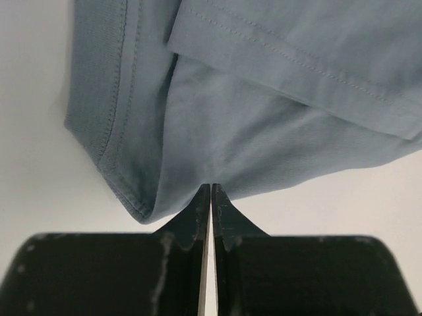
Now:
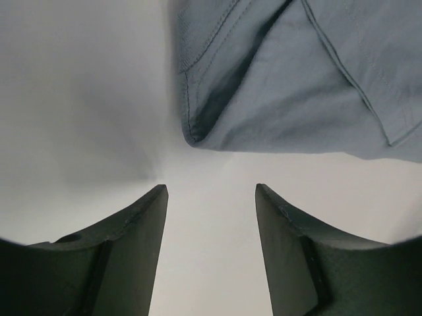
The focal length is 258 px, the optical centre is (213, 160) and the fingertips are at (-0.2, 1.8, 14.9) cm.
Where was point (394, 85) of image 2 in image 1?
[372, 85]
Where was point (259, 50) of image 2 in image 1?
[165, 118]
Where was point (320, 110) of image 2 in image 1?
[274, 143]
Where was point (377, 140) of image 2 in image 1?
[383, 144]
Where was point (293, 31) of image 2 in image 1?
[195, 85]
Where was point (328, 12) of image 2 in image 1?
[225, 53]
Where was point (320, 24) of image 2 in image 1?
[220, 68]
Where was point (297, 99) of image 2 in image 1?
[241, 139]
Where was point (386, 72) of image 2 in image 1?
[353, 74]
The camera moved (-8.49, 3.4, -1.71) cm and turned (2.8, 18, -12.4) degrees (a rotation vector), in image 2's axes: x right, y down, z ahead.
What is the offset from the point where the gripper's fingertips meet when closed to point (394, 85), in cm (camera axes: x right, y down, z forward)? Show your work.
Same point in image 1: (372, 85)
Lens distortion: small
Corrected for the turn = (372, 85) rotated by (-2.8, -18, 12.4) degrees = (284, 130)
Parallax in x = 284 - 394 = -110 px
Pixels from centre = 284 - 213 = 71 px
Depth = (focal length × move right - pixels from centre × move ahead) / parallax = (258 × (-8.49) - 71 × (-1.71)) / (-110) = (-2190.42 - (-121.41)) / (-110) = -2069.01 / (-110) = 18.8 cm
Right of the camera ≈ 13.4 cm
Down from the camera ≈ -5.5 cm
From the fingertips = (right, down, depth) - fingertips = (13.4, -5.5, 18.8) - (-0.2, 1.8, 14.9) = (13.6, -7.3, 3.9) cm
Would the fingertips close on that exact spot? no
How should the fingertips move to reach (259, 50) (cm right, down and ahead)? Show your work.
Same point in image 1: (165, 118)
Lens distortion: small
Corrected for the turn = (165, 118) rotated by (-2.8, -18, 12.4) degrees = (85, 107)
Parallax in x = 85 - 259 = -174 px
Pixels from centre = 85 - 213 = -128 px
Depth = (focal length × move right - pixels from centre × move ahead) / parallax = (258 × (-8.49) - (-128) × (-1.71)) / (-174) = (-2190.42 - 218.88) / (-174) = -2409.3 / (-174) = 13.8 cm
Right of the camera = (x - centre x) × depth / focal length = (259 - 213) × 13.8 / 258 = 2.5 cm
Down from the camera = (y - centre y) × depth / focal length = (50 - 160) × 13.8 / 258 = -5.9 cm
From the fingertips = (right, down, depth) - fingertips = (2.5, -5.9, 13.8) - (-0.2, 1.8, 14.9) = (2.7, -7.7, -1.1) cm
Would the fingertips close on that exact spot? no
